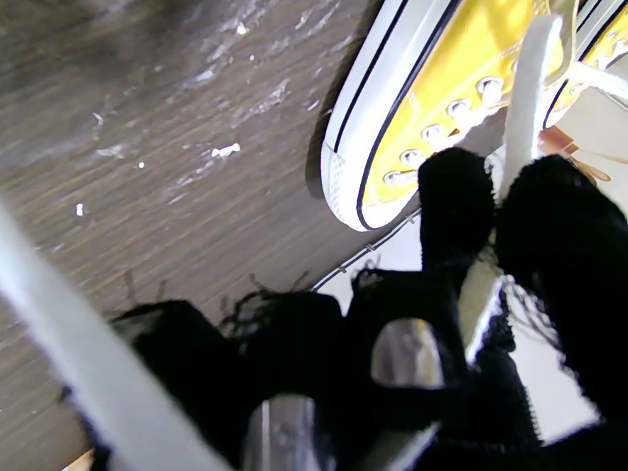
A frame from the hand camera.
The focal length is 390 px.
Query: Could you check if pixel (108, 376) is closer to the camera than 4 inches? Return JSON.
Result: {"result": true}
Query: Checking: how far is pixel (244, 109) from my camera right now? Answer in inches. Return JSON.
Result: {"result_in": 6.9}
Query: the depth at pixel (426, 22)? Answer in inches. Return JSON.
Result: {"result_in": 6.4}
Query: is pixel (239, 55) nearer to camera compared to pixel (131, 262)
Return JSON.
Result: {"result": true}
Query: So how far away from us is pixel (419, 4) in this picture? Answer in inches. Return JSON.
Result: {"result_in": 6.4}
